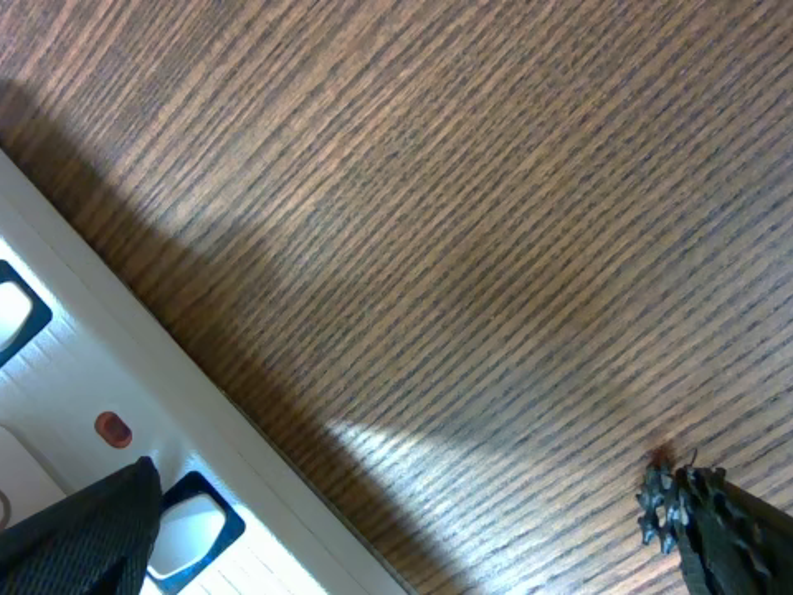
Q1. End effector frame, image vertical: up or down toward the strip seen at x=76, y=357?
A1. up

Q2. Does the strip seen at x=76, y=357 appear on the right-hand side relative to the gripper? Yes or no?
A2. No.

Q3. how far ahead of the gripper tips is the strip seen at x=76, y=357 along its axis
In mm, please. Number only.
A3. 14

